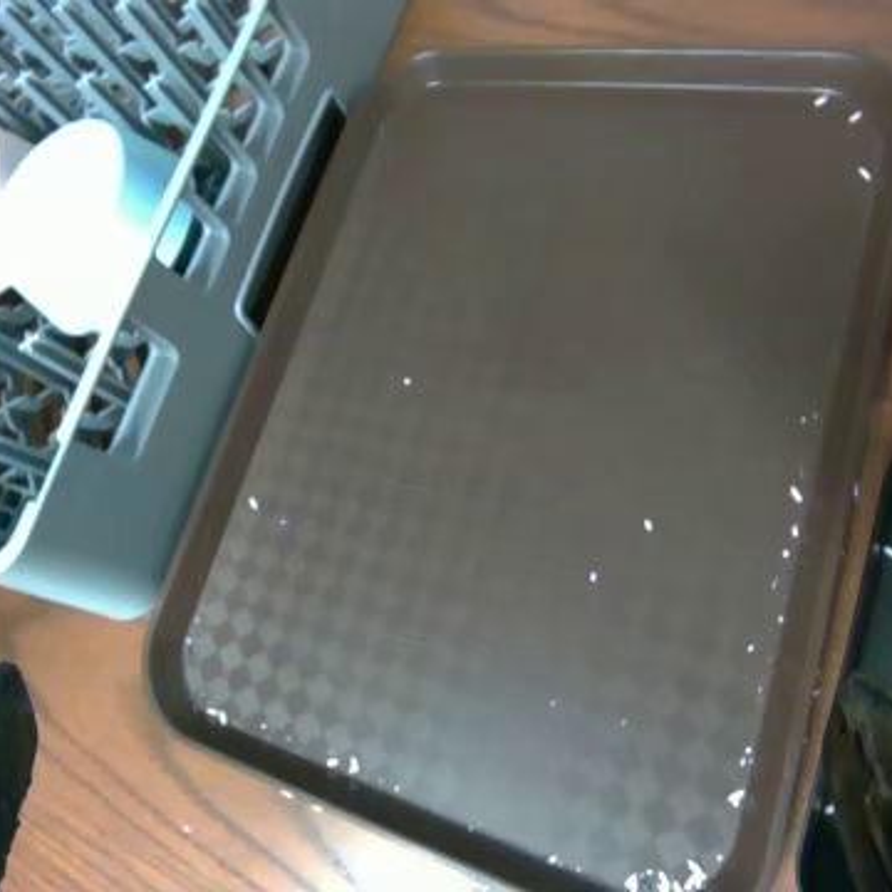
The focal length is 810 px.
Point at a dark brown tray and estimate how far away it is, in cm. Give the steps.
Pixel: (556, 400)
Edge pixels: (249, 381), (851, 503)
Span in pixels = sqrt((851 - 249)**2 + (503 - 381)**2) = 614 px
Real span ~ 29.9 cm
Depth = focal length * real span / span in pixels = 810 * 29.9 / 614 = 39.4 cm
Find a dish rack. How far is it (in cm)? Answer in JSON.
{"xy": [43, 499], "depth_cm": 35.1}
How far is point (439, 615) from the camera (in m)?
0.374
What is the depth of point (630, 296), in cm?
39.2
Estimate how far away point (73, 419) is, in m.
0.360
